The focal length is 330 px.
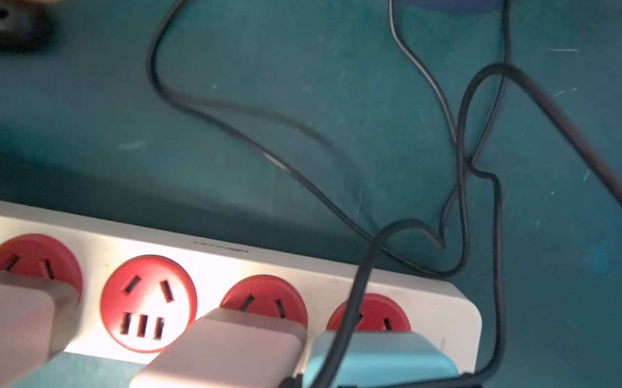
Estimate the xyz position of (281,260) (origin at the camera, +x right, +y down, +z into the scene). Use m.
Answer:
(-0.012, 0.027, 0.143)

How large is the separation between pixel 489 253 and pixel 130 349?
16.7 cm

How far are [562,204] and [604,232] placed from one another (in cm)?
2.8

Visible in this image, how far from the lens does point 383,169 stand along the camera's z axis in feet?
0.561

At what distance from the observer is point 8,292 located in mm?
130

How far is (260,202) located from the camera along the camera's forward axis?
17.6cm

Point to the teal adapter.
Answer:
(414, 362)

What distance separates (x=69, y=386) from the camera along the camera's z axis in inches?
7.07

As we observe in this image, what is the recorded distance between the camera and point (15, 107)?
7.62 inches

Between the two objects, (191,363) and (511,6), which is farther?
(511,6)

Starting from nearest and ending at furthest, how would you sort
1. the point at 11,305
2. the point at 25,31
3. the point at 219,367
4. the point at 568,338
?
the point at 219,367
the point at 11,305
the point at 568,338
the point at 25,31

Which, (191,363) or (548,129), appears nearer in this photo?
(191,363)

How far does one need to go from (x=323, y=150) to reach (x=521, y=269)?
0.122 metres

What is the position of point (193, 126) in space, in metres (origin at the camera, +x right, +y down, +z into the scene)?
(-0.058, -0.032, 0.184)

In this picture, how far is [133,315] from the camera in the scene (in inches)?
5.41

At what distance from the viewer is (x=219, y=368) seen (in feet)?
0.323

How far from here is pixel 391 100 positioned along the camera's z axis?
174mm

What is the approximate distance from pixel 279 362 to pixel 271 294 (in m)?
0.033
